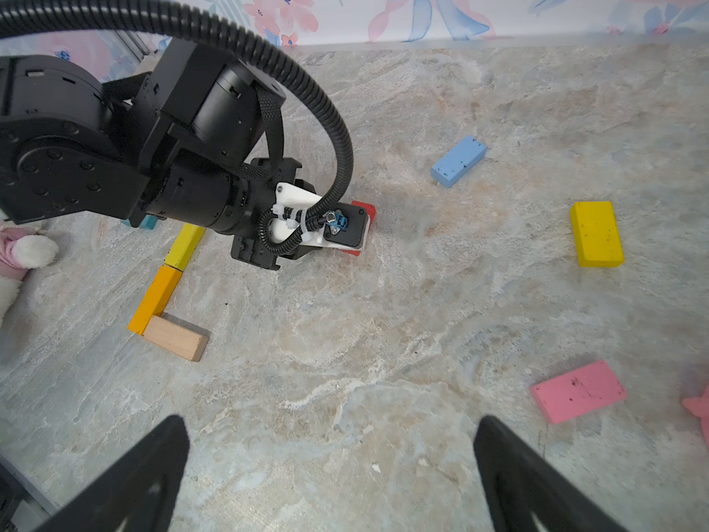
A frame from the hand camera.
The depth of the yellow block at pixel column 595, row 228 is 0.300 m.
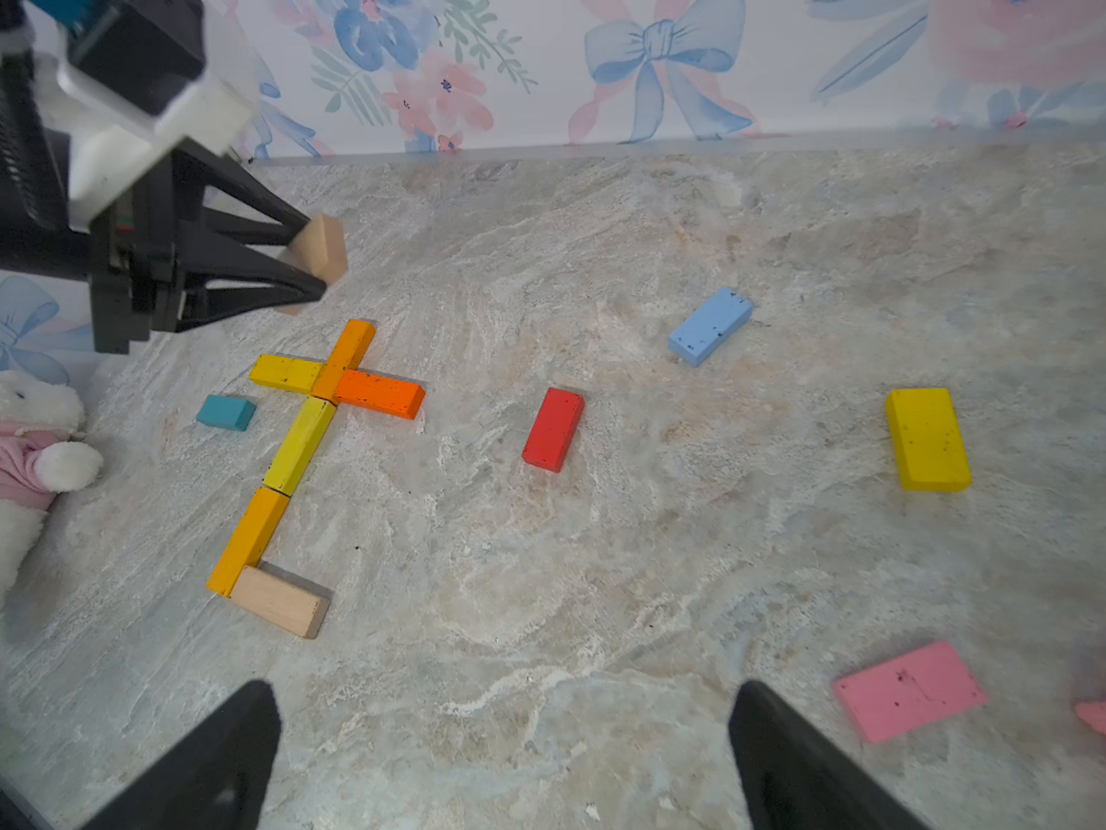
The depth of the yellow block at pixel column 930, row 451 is 0.301 m.
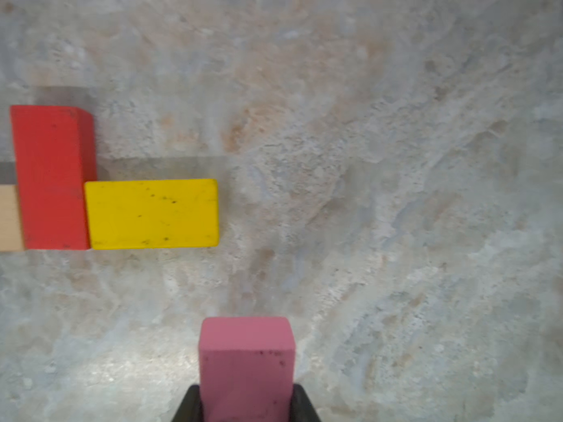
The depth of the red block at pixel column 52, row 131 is 0.123 m.
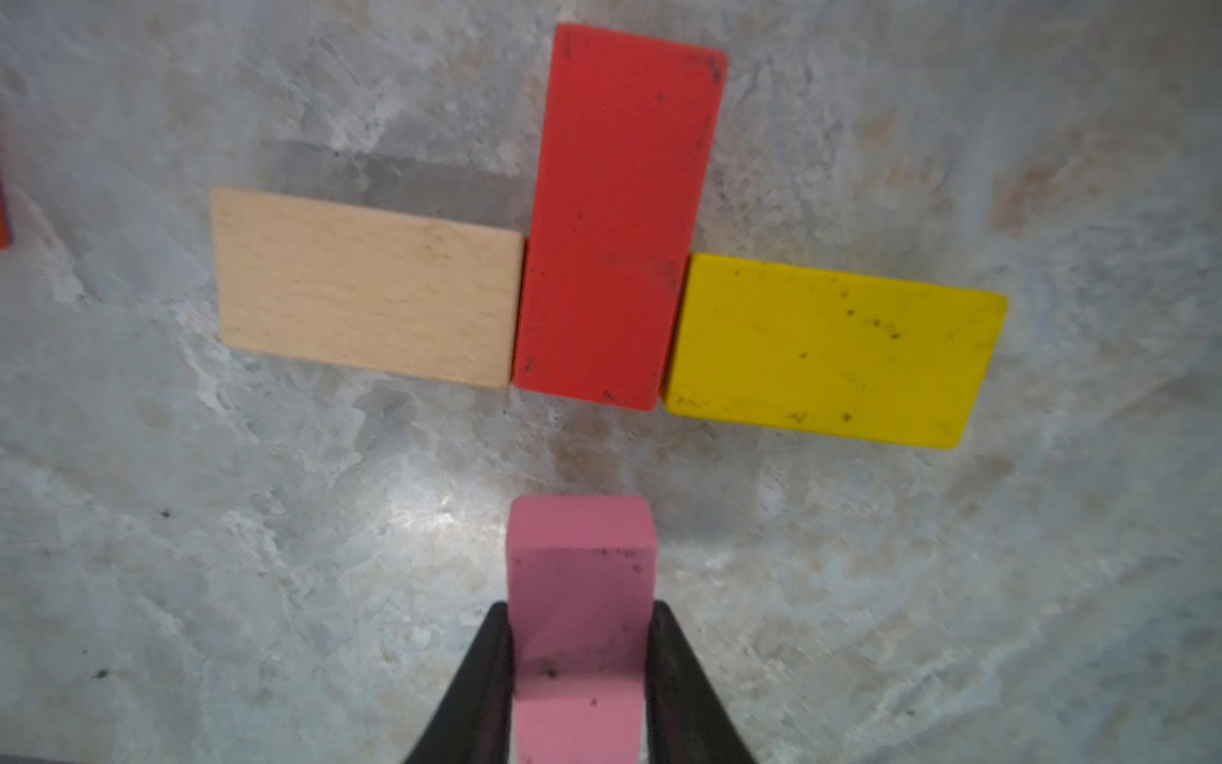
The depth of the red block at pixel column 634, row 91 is 0.075 m.
